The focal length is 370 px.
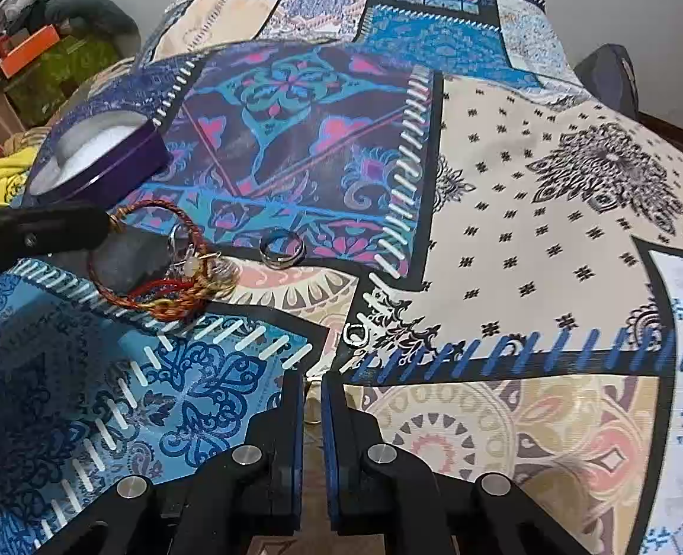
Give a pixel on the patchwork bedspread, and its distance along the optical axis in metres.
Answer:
(524, 209), 0.161 metres

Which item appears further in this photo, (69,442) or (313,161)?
(313,161)

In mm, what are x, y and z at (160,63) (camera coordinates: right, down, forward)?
(-171, -215, 284)

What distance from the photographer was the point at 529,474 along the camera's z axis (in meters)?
0.084

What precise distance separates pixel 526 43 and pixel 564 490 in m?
0.632

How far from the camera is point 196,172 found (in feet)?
0.698

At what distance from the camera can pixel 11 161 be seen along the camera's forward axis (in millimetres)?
386

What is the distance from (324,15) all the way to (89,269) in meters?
0.560

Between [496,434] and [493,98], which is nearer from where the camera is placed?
[496,434]

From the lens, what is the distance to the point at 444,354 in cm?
12.0

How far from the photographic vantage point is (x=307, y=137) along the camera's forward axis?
21.2 cm

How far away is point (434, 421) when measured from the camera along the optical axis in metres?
0.110

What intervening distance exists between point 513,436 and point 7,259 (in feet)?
0.563

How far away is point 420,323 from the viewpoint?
140mm

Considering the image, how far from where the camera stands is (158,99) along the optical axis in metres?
0.263

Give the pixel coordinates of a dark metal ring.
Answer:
(281, 249)

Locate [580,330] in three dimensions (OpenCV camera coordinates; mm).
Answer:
(75, 15, 96)

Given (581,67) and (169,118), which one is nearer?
(169,118)

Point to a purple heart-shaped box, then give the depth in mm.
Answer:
[98,159], 177 mm

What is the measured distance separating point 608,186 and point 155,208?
9.56 inches
